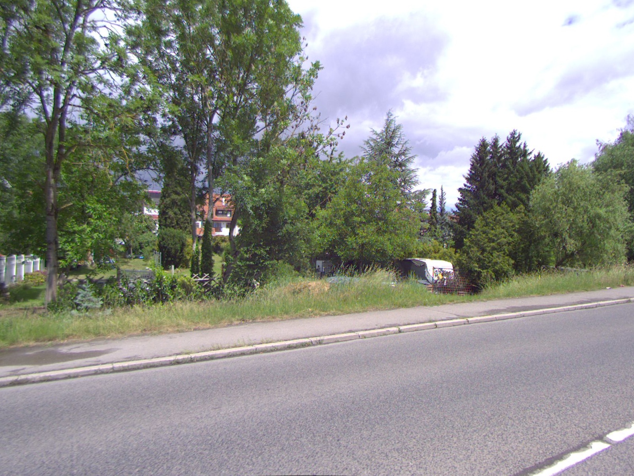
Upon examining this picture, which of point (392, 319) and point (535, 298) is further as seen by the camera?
point (535, 298)

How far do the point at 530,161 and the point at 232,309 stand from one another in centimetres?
4501

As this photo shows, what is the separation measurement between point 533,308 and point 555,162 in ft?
55.1

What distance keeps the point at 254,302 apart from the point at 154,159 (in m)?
15.7

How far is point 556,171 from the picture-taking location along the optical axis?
22.2 metres

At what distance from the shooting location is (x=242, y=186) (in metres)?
11.8

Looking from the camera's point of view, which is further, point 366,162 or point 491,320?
point 366,162

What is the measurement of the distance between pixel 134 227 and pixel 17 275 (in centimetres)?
2790

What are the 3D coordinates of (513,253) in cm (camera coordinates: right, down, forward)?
(1165, 87, 2345)

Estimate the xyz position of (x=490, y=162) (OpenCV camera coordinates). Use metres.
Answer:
(21.69, -9.02, 49.43)

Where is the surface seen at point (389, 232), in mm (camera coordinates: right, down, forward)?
(4737, -334, 25640)

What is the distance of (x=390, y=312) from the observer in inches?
359

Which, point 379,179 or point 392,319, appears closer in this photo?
point 392,319

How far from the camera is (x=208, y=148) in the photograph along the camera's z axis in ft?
60.9

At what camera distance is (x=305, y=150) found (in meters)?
12.2

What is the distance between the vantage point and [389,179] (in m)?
27.8

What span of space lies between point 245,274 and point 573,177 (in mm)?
18501

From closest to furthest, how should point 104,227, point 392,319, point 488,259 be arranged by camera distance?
point 392,319, point 104,227, point 488,259

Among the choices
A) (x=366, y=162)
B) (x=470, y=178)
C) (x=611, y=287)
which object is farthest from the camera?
(x=470, y=178)

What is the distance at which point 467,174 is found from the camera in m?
50.4

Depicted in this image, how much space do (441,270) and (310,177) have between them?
13787 mm

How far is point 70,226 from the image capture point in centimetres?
1846

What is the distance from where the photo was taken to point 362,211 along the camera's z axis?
90.7 feet
